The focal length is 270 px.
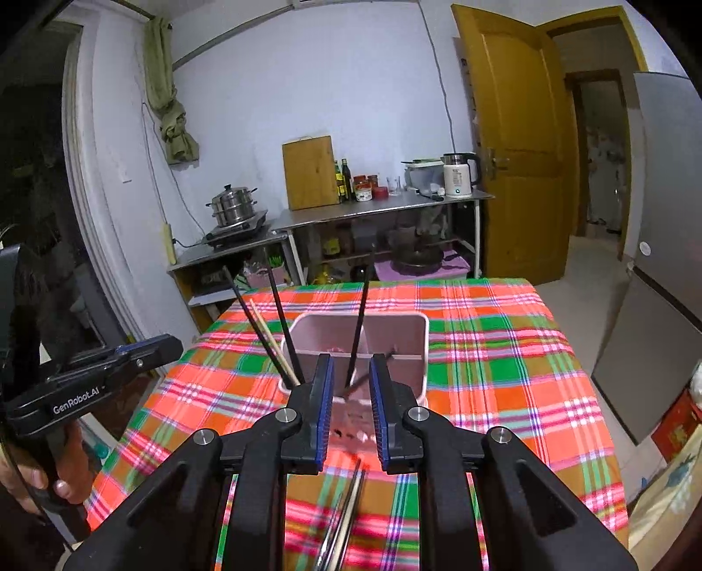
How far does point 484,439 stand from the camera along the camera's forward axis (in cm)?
6.4

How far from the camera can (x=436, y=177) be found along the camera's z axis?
1.406 meters

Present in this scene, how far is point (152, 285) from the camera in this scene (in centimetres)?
115.0

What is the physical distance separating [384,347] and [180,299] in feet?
4.932

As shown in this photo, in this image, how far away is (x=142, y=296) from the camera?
108.4 cm

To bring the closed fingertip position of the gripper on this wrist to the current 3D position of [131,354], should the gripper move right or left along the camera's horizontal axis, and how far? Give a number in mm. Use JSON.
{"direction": "left", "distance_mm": 147}

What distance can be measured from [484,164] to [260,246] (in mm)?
1318

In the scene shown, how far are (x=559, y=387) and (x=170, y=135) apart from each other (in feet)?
6.667

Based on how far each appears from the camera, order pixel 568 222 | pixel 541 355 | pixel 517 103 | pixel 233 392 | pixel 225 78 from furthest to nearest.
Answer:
pixel 568 222, pixel 225 78, pixel 517 103, pixel 233 392, pixel 541 355

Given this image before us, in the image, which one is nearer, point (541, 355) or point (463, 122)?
point (541, 355)

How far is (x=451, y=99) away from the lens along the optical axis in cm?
135.2

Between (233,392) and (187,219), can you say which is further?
(187,219)

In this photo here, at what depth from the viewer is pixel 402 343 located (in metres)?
0.296

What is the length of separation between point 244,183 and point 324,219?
72.3 centimetres

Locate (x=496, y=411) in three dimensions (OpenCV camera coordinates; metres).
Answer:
(0.187, 0.149, 0.284)

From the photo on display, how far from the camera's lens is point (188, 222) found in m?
1.512

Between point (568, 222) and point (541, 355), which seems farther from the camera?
point (568, 222)

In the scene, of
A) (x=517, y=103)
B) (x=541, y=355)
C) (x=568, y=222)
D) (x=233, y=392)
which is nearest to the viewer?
(x=541, y=355)

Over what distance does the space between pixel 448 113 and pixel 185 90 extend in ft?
5.874

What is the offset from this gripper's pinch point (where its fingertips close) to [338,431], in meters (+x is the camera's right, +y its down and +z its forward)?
(-0.013, 0.120, 0.151)

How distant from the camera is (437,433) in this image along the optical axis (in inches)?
2.71

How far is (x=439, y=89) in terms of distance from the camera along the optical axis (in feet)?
4.323

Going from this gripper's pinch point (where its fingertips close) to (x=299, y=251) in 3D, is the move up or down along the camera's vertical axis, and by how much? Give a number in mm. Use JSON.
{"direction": "up", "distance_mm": 277}

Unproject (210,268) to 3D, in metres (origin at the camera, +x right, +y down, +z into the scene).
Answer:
(-0.840, -0.161, 1.485)

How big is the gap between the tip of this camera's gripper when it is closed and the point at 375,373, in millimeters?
25

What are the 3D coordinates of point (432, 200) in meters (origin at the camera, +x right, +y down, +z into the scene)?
(0.429, -0.488, 1.294)

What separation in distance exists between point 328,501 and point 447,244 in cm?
165.9
